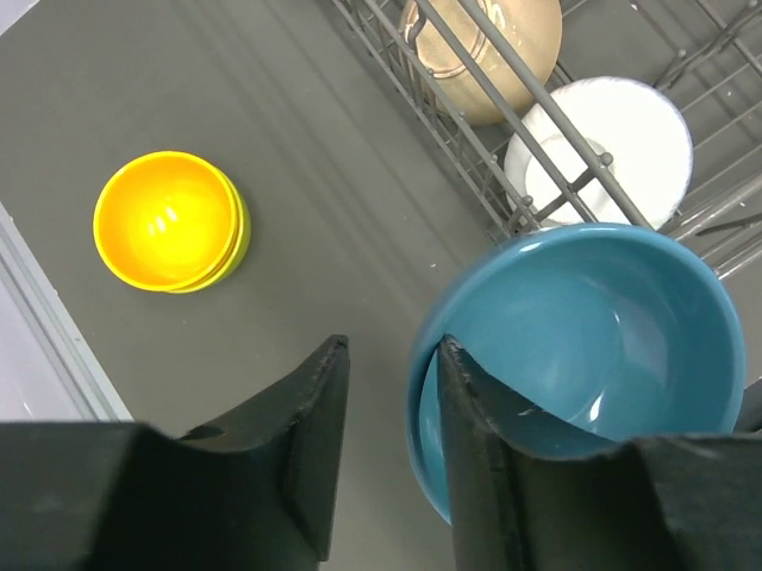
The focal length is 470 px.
Would a 29 centimetres slot accommodate the yellow-green bowl widthwise?
Answer:
yes
How far does the camera sit from the yellow-green bowl? Roughly is fine.
Answer:
around 39 centimetres
